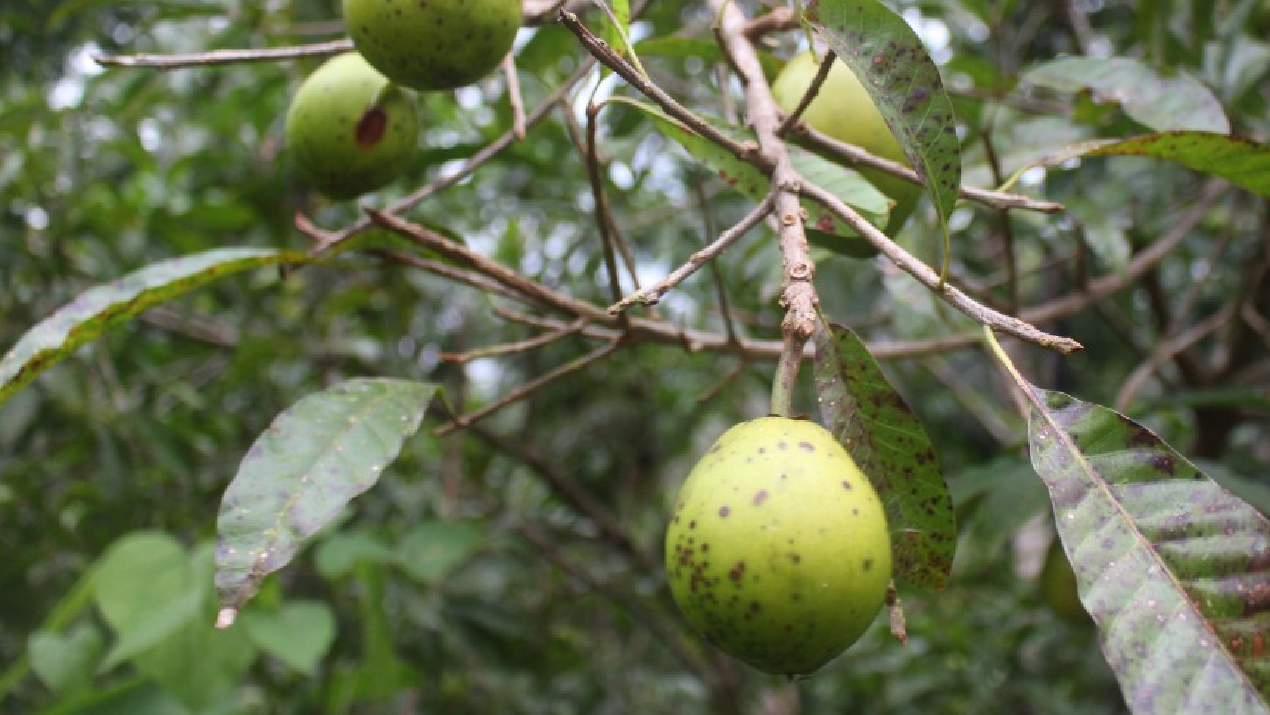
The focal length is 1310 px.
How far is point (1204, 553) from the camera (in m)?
0.253
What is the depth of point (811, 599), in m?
0.258
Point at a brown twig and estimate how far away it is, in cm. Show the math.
Position in the image: (455, 171)
Opposite edges: (314, 257), (590, 70)
Size in pixels = √((590 - 314)² + (257 - 70)²) = 333 px
Actual size ≈ 9.3 cm
Depth = focal length · actual size / size in pixels = 1310 · 9.3 / 333 = 36.6 cm
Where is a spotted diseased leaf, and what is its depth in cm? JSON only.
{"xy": [111, 314], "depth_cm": 34.6}
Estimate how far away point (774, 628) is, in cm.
25.9
